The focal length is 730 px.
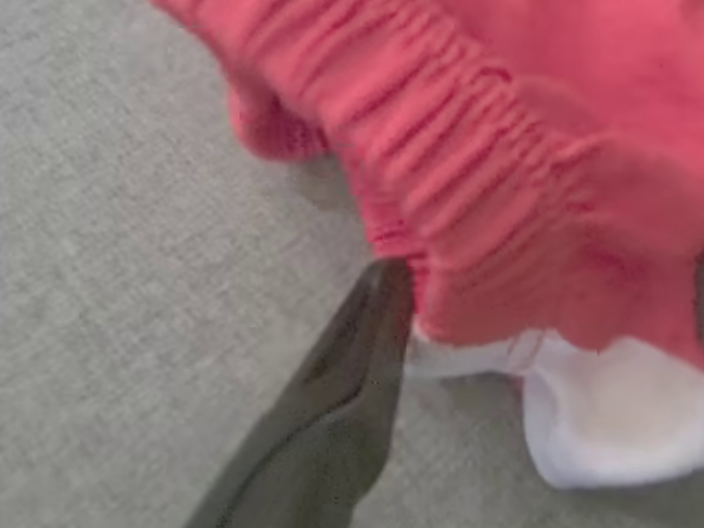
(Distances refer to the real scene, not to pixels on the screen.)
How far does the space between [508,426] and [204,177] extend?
2.89 inches

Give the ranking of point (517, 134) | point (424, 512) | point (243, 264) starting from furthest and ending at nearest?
1. point (243, 264)
2. point (424, 512)
3. point (517, 134)

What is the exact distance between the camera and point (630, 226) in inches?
3.56

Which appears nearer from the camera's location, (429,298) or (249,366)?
(429,298)

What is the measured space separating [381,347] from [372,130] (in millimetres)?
27

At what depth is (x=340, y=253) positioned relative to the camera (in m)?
0.13

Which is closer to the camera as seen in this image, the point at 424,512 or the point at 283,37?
the point at 283,37

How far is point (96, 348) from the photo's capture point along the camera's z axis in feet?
0.43

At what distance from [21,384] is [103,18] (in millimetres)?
86

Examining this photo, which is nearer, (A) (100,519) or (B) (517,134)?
(B) (517,134)

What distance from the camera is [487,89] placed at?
0.267 ft

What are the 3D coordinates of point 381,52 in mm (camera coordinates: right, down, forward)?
(3, -23, 81)

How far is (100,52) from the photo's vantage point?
0.17 m

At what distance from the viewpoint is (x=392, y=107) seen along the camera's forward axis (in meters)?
0.08

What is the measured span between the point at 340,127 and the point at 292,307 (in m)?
0.05

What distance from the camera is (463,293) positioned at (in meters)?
0.09

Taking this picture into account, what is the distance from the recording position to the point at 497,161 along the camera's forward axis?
0.269 feet

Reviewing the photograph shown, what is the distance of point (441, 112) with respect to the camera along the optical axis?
3.23 inches

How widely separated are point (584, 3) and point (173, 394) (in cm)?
9.0

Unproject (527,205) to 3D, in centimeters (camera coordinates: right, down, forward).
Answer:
(2.0, -0.7, 8.4)

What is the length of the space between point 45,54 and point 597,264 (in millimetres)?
132

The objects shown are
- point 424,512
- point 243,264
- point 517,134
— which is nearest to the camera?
point 517,134

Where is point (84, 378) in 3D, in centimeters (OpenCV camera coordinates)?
(-4.1, 1.8, 13.0)
